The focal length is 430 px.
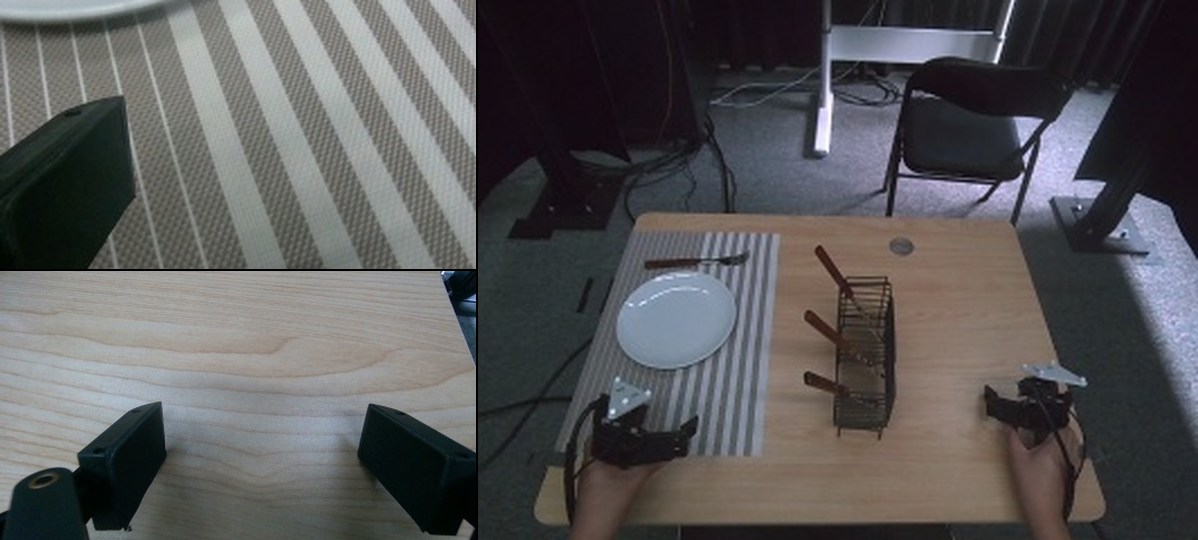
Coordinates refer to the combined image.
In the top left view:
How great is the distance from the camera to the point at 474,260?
0.134 metres

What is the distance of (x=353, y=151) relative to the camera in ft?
0.498

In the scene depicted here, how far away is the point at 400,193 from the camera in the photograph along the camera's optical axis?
0.474 ft

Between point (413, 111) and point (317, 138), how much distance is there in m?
0.040

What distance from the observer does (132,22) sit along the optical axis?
0.589 ft

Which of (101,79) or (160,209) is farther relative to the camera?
(101,79)

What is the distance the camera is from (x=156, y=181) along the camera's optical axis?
150 mm

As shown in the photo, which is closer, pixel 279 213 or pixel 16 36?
pixel 279 213

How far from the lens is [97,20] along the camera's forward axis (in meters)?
0.180

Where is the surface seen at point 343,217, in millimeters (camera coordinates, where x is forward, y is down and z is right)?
(142, 28, 35)

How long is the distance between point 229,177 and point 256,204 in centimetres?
1.3

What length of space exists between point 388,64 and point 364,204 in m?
0.061

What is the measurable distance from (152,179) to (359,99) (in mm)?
81

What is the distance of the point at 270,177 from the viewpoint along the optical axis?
149 mm

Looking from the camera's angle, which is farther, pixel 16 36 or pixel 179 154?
pixel 16 36

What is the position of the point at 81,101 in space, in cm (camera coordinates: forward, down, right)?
(16.4, -1.3, -5.7)

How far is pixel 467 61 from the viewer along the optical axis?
167 mm
